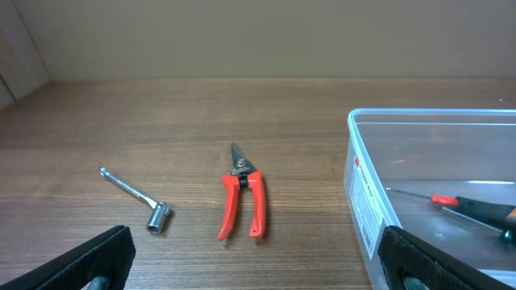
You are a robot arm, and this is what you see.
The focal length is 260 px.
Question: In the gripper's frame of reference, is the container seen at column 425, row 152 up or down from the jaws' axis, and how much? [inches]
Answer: 2.8 inches down.

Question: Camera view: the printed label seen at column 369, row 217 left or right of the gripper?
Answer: Right.

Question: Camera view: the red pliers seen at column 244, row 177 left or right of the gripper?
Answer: Left.

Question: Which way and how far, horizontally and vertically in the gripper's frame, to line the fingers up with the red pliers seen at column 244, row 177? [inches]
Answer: 0.7 inches to the left, then 4.4 inches down.

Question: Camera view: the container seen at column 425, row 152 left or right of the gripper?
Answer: Right.

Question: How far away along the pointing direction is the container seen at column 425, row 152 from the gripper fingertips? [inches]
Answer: 8.0 inches.

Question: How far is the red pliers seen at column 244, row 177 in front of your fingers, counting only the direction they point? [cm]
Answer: 21.4 centimeters.

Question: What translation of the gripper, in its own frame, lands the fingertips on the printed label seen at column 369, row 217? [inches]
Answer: 3.5 inches to the right, then 2.9 inches down, then 3.7 inches forward.

